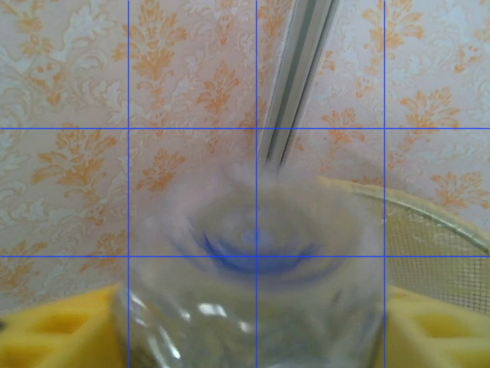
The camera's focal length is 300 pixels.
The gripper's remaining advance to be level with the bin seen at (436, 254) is 4 inches.
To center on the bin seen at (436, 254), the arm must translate right.
